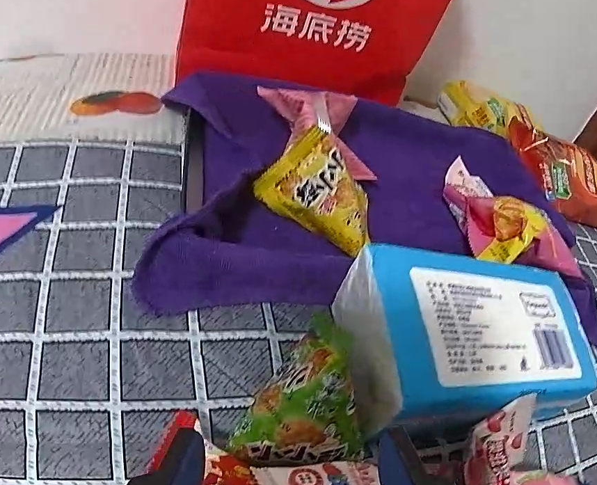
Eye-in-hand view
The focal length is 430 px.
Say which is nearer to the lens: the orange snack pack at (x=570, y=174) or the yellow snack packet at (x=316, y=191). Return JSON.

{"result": "yellow snack packet"}

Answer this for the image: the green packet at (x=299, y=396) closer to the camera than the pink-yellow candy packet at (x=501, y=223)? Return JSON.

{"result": true}

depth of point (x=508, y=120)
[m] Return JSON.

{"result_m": 0.466}

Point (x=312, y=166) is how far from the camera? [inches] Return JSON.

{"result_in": 10.2}

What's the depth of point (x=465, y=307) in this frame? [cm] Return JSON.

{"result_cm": 20.5}

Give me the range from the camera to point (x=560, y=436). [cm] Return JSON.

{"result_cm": 23.8}

